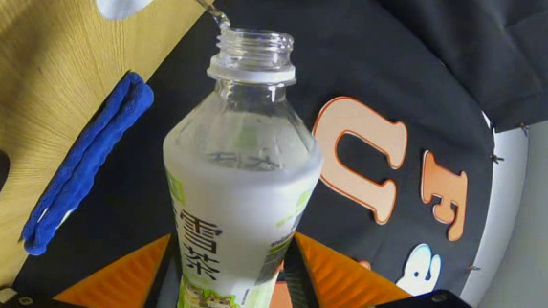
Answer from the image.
Is the spot at pixel <299, 242> or is the bottle at <236, 180> the farther one from the camera?
It would be the spot at pixel <299, 242>.
Check which of the spot at pixel <49, 268> and the spot at pixel <302, 297> is farther from the camera.
Probably the spot at pixel <49, 268>.
How far is the spot at pixel <443, 277> from where the picture was taken? Report lengths in millimetres.
The depth is 828mm.
